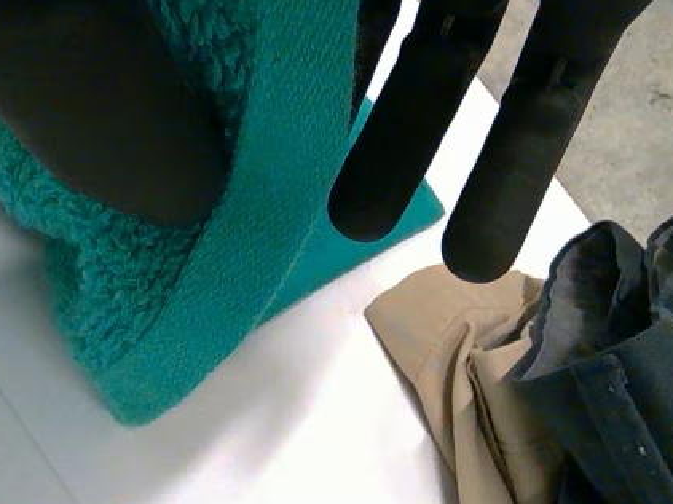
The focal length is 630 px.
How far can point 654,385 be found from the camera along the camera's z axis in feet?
0.577

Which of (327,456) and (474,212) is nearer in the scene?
(474,212)

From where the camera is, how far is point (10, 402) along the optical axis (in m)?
0.146

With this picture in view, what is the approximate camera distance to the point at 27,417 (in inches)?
5.78

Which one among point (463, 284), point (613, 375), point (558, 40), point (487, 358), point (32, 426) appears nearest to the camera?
point (558, 40)

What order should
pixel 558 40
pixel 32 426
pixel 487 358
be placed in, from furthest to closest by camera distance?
pixel 487 358, pixel 32 426, pixel 558 40

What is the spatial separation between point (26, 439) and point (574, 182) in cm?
55.9

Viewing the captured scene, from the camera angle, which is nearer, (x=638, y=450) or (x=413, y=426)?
(x=638, y=450)

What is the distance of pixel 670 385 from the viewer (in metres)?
0.177

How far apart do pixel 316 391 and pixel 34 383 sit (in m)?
0.098

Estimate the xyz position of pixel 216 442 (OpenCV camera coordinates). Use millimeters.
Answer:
(-35, 56, 181)

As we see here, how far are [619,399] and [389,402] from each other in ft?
0.296

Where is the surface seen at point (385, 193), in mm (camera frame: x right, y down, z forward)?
(10, -12, 130)

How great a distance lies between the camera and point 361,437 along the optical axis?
0.224 m

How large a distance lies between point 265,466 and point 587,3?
0.148 m

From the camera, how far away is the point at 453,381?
24.2cm

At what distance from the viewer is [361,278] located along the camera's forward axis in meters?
0.276

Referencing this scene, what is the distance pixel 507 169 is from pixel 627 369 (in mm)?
88

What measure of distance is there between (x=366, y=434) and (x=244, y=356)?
0.055 m

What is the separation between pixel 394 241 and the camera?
0.314 meters

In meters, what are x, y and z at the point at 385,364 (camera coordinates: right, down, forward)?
(0.019, 0.045, 0.254)

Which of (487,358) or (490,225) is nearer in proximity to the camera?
(490,225)

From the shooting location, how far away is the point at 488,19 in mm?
128
